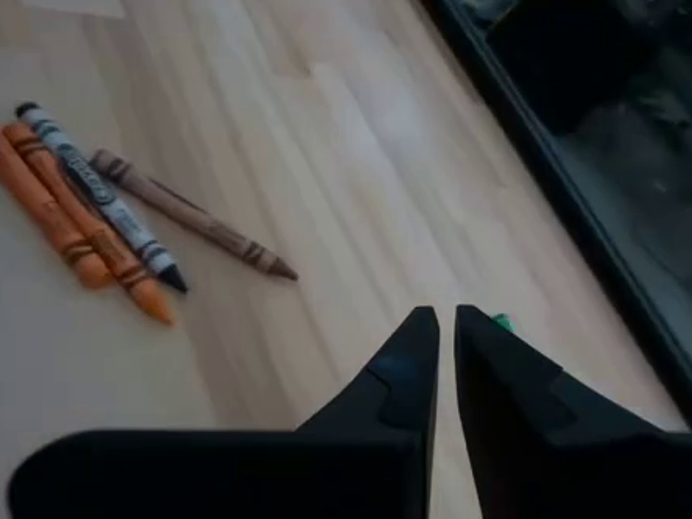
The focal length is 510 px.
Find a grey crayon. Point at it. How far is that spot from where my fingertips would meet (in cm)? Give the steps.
Where the fingertips would meet: at (446, 327), depth ≈ 10.9 cm
Grey crayon: at (150, 251), depth ≈ 18.1 cm
Ahead = object depth - fingertip depth = 18.1 - 10.9 = 7.2 cm
Right of the fingertips ≈ -9.9 cm
Down from the fingertips ≈ -1.4 cm
Total distance = sqrt(ahead^2 + right^2 + down^2) = sqrt(7.2^2 + (-9.9)^2 + (-1.4)^2) = 12.3 cm
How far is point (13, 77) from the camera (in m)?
0.20
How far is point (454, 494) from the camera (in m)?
0.21
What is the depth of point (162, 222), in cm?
19.9
